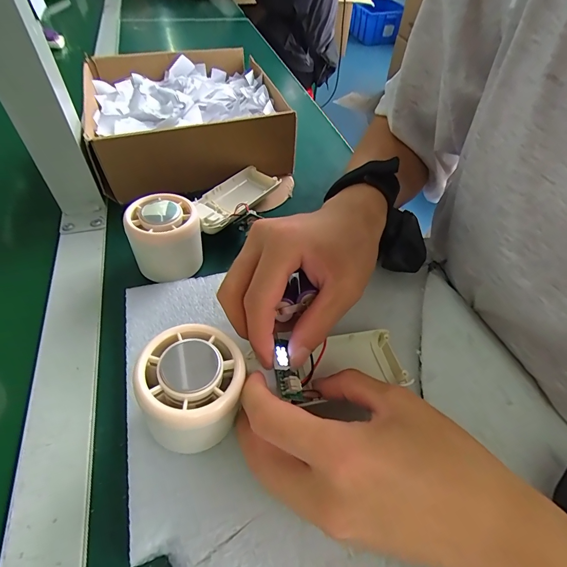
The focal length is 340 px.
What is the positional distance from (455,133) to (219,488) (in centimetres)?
30.7

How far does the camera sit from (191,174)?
1.178 feet

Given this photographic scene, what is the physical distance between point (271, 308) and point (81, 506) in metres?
0.154

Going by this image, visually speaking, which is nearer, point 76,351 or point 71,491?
point 71,491

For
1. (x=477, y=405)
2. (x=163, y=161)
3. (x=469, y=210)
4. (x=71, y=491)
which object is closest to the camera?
(x=71, y=491)

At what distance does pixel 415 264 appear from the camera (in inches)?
10.61

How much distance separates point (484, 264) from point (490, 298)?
1.01 inches

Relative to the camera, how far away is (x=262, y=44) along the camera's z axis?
0.878m

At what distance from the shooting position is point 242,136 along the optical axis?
0.341 metres

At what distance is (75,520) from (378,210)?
26.3 cm

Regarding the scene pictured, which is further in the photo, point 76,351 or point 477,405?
point 76,351

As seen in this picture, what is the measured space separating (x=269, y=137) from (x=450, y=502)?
1.086 feet

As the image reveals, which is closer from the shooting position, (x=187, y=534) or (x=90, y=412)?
(x=187, y=534)

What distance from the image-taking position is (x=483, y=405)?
0.219 m

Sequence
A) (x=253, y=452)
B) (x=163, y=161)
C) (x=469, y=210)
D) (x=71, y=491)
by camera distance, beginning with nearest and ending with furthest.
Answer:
1. (x=253, y=452)
2. (x=71, y=491)
3. (x=469, y=210)
4. (x=163, y=161)

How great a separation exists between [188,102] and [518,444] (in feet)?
1.369

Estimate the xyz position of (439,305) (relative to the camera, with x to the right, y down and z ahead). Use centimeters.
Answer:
(12.2, 1.7, 26.8)

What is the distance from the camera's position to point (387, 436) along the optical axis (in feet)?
0.493

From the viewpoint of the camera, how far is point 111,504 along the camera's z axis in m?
0.193

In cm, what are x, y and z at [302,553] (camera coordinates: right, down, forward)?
(1.0, 13.8, 17.5)

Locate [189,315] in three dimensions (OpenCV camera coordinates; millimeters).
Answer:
(-71, 24, 261)

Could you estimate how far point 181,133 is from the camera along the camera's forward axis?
1.048 ft

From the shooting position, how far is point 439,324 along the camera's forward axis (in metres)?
0.254
